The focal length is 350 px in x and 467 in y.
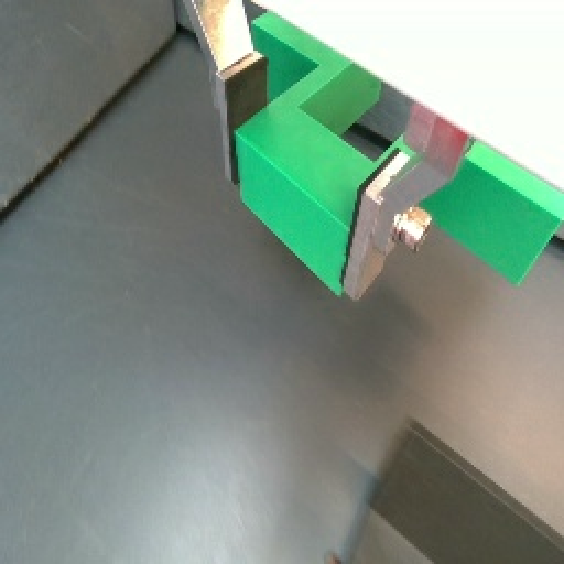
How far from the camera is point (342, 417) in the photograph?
0.622 feet

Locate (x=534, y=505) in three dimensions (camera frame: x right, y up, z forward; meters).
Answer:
(0.130, -0.084, 0.172)

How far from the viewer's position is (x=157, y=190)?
25.0cm

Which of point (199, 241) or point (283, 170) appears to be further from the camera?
point (199, 241)

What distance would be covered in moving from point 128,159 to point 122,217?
4.1 cm

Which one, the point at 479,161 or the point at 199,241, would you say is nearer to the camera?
the point at 479,161

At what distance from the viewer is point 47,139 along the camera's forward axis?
0.821 ft

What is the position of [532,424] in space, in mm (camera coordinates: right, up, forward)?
(141, -57, 187)

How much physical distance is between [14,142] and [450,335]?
30.5 cm

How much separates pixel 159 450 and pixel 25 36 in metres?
0.23

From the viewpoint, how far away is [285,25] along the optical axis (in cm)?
19.8

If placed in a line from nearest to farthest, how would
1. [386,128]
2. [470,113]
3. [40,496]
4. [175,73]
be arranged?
[470,113] < [40,496] < [386,128] < [175,73]

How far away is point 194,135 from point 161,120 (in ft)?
0.10

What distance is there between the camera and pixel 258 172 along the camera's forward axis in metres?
0.15

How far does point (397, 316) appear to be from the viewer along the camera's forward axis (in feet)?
0.69

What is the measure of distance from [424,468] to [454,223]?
84mm

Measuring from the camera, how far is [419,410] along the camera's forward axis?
190mm

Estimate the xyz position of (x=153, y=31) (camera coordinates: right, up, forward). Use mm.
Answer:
(-106, 164, 297)

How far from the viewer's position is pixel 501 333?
0.21m

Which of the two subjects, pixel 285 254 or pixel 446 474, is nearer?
pixel 446 474

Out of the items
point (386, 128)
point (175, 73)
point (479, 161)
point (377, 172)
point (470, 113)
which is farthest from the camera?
point (175, 73)

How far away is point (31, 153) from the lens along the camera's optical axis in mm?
245

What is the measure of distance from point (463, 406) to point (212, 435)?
5.49 inches
